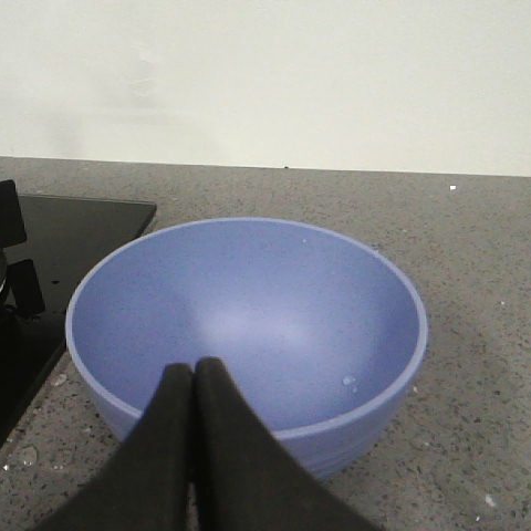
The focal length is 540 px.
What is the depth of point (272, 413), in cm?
25.9
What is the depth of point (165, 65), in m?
0.52
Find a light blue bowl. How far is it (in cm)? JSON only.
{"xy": [314, 321], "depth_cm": 28.4}
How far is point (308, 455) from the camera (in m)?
0.18
